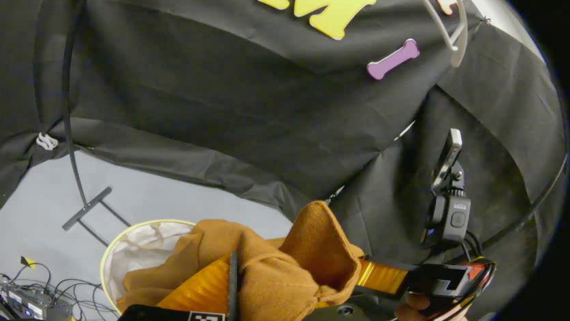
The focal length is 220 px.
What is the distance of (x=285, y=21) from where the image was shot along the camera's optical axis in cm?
56.6

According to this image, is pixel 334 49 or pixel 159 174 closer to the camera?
pixel 334 49

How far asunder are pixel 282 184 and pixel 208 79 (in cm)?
69.8

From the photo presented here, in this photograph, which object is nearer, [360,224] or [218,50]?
[218,50]

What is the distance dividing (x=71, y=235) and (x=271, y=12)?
1157 mm

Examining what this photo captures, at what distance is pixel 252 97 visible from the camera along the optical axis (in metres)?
0.773

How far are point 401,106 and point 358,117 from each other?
0.204 meters

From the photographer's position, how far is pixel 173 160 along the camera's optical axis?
89.8 cm

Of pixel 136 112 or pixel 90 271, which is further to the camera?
pixel 136 112

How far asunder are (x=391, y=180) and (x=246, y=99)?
0.735m

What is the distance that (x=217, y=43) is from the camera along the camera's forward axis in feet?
1.913

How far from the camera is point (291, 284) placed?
3.71 inches

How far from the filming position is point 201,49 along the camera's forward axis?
1.917ft

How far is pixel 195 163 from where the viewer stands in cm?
94.6

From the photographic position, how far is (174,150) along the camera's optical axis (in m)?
0.890

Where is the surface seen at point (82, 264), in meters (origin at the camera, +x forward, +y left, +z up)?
(0.436, 0.702, -0.441)

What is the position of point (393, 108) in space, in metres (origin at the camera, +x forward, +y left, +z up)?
(0.806, -0.462, 0.237)
